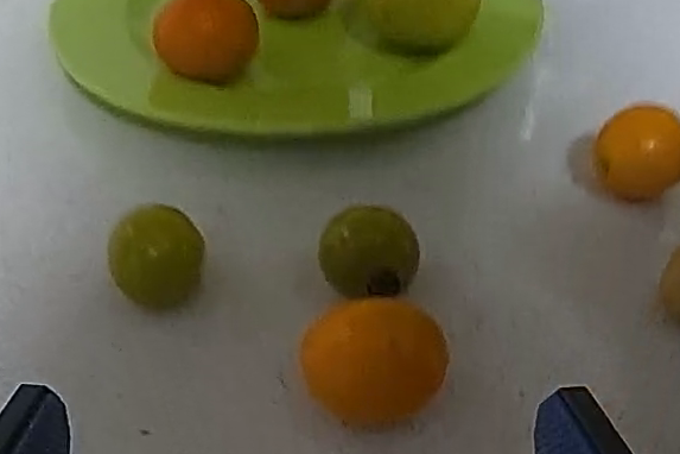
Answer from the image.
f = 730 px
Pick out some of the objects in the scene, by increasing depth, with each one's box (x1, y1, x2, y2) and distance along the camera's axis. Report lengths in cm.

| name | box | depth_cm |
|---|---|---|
| orange fruit | [299, 297, 450, 428] | 16.7 |
| small green lime | [318, 206, 420, 299] | 19.8 |
| small green lime | [108, 204, 205, 310] | 19.8 |

